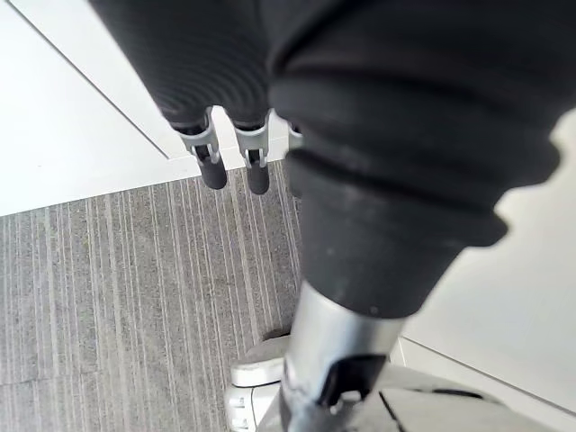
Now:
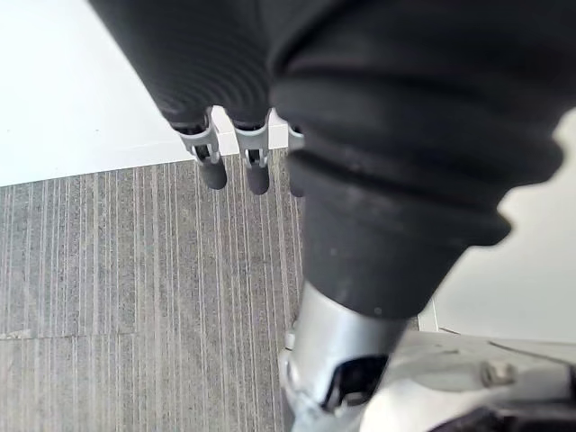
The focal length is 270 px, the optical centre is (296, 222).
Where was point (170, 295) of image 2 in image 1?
[132, 328]
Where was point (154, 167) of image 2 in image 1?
[107, 196]
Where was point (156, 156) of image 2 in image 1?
[109, 186]
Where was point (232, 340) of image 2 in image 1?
[201, 368]
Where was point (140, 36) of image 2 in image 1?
on the gripper
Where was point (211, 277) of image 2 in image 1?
[175, 305]
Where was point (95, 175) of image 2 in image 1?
[46, 209]
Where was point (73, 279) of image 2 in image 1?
[29, 320]
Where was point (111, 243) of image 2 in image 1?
[66, 278]
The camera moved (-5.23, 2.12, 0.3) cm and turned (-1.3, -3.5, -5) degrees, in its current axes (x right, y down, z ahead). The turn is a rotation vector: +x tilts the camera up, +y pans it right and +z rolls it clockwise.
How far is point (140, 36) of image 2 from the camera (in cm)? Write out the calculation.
Match in image 1: it moves with the camera, so can't triangulate
Depth ≈ 6.1 cm
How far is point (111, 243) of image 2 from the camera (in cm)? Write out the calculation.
Match in image 1: (66, 278)
Lens distortion: small
Corrected for the turn = (66, 278) rotated by (1.3, 3.5, 5) degrees = (90, 251)
Parallax in x = 90 − 111 = -21 px
Pixels from centre = 90 − 296 = -206 px
Depth = (focal length × move right − pixels from centre × move ahead) ÷ parallax = (270 × (-5.23) − (-206) × 0.3) ÷ (-21) = (-1412.1 − (-61.8)) ÷ (-21) = -1350.3 ÷ (-21) = 64.3 cm
